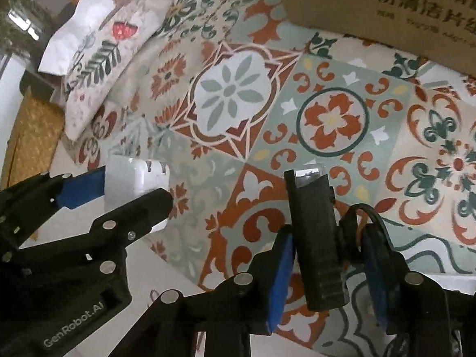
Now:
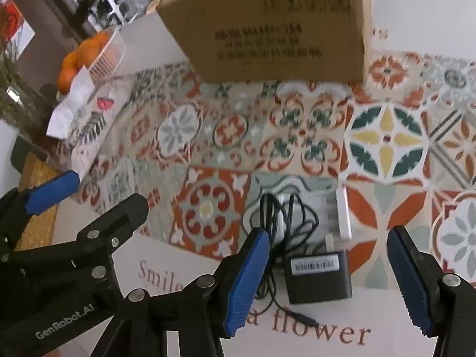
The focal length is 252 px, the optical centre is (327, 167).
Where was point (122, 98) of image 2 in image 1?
[150, 26]
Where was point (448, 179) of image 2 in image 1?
out of view
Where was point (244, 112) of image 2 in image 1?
[360, 94]
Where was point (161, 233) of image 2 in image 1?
[186, 265]
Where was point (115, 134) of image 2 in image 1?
[132, 75]
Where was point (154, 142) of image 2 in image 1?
[187, 103]
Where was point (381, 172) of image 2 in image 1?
out of view
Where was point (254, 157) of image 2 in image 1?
[375, 187]
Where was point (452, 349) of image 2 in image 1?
on the gripper
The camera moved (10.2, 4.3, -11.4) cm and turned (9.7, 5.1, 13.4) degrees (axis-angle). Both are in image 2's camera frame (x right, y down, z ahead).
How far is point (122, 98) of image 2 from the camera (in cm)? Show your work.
Match in image 1: (150, 26)
Lens distortion: too large to triangulate
Depth: about 33.7 cm
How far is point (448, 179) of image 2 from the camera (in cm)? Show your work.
Match in image 1: out of view, so can't triangulate
Depth: about 23.2 cm
